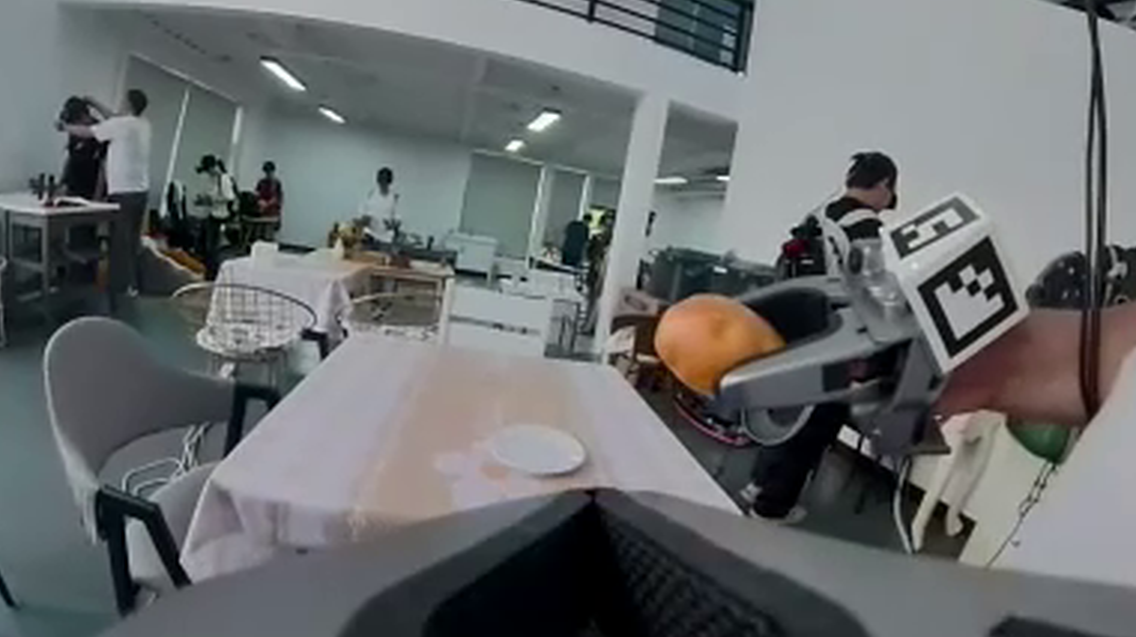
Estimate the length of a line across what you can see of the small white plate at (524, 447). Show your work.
True size ≈ 14.8 cm
Edges: (491, 450), (584, 450)
Size in pixels = 584 − 491 = 93 px
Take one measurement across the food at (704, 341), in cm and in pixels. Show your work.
True size ≈ 6.4 cm
Edges: (669, 365), (751, 311)
Size in pixels = √((751 − 669)² + (365 − 311)²) = 98 px
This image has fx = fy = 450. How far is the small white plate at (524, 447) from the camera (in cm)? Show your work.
Depth = focal length × true size / size in pixels = 450 × 14.8 / 93 = 71.6 cm
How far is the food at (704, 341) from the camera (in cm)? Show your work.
Depth = focal length × true size / size in pixels = 450 × 6.4 / 98 = 29.4 cm
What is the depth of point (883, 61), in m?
2.58
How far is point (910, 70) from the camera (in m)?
2.39
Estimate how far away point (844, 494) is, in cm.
215.7
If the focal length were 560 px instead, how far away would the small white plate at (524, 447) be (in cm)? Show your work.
Depth = focal length × true size / size in pixels = 560 × 14.8 / 93 = 89.1 cm
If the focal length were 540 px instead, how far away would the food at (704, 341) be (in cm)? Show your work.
Depth = focal length × true size / size in pixels = 540 × 6.4 / 98 = 35.3 cm
